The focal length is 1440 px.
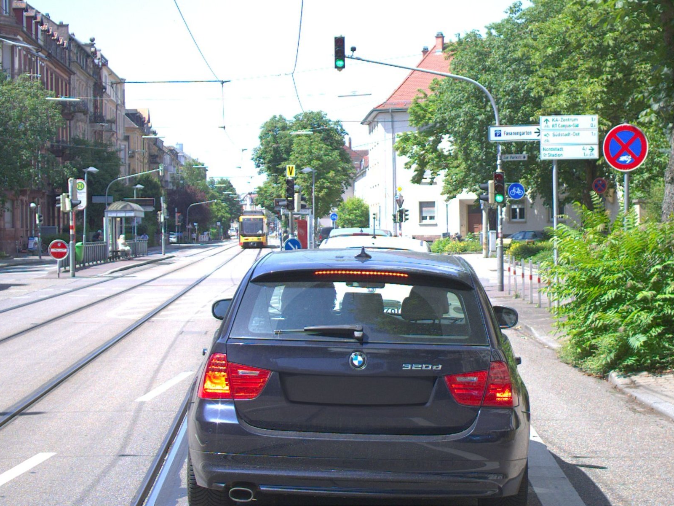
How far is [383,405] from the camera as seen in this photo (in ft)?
22.1

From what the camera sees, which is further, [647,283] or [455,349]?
[647,283]

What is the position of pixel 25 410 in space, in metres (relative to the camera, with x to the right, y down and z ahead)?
(-2.69, 1.35, 12.54)

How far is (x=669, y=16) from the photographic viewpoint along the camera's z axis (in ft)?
52.9

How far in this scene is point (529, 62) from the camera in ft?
180

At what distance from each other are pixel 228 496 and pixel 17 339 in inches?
575

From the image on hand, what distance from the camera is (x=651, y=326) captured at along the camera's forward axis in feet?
51.5

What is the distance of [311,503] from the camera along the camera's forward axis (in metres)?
6.69

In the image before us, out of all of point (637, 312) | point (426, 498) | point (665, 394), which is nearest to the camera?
point (426, 498)

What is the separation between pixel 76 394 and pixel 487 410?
25.3ft

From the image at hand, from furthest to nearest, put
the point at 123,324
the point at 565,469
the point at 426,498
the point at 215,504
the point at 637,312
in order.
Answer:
the point at 123,324 → the point at 637,312 → the point at 565,469 → the point at 215,504 → the point at 426,498

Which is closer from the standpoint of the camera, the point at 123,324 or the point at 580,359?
the point at 580,359

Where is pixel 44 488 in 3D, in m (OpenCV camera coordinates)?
(-1.74, 1.39, 8.59)

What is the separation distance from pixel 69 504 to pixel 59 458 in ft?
5.31

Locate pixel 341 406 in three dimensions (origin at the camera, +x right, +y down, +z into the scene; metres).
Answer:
(0.02, 0.71, 6.76)

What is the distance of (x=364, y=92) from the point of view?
235 ft

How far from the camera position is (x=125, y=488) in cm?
856

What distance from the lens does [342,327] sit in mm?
8638

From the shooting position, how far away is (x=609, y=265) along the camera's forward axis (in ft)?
55.3

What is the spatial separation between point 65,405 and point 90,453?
115 inches

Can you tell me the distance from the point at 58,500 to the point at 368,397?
2364 mm

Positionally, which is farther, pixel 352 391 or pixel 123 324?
pixel 123 324

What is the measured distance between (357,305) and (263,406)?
102 cm
